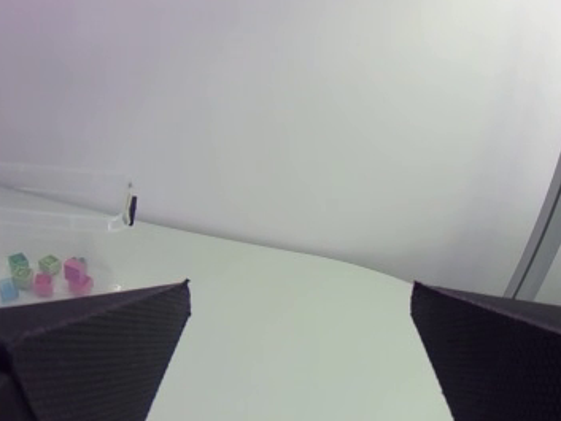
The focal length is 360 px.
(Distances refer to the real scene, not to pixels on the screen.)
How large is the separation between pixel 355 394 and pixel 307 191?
18.08 inches

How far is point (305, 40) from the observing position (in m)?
0.676

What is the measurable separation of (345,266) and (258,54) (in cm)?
49.8

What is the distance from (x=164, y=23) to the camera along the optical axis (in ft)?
2.168

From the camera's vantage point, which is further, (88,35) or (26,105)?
(26,105)

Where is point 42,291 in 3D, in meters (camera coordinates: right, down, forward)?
(-0.352, 0.120, 0.439)

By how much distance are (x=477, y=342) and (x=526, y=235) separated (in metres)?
1.002

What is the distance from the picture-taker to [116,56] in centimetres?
68.4

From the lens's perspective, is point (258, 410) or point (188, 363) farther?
point (188, 363)

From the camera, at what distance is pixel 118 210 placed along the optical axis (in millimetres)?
576

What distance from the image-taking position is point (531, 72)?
0.675 meters

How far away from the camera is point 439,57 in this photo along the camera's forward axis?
679 millimetres

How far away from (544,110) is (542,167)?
0.503 feet

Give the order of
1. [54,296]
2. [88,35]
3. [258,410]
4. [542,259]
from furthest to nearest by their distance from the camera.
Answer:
[88,35] > [542,259] > [54,296] > [258,410]

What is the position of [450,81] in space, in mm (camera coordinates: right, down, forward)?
(372, -284, 698)

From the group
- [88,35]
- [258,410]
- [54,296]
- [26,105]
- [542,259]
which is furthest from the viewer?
[26,105]

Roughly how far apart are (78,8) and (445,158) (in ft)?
3.018

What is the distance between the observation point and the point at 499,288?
0.897 metres

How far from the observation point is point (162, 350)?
86 mm

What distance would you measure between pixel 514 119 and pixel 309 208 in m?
0.548

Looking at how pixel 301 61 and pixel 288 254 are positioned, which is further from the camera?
pixel 288 254

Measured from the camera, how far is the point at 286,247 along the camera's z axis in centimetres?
84.7

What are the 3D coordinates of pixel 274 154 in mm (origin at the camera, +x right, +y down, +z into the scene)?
(-14, -118, 765)
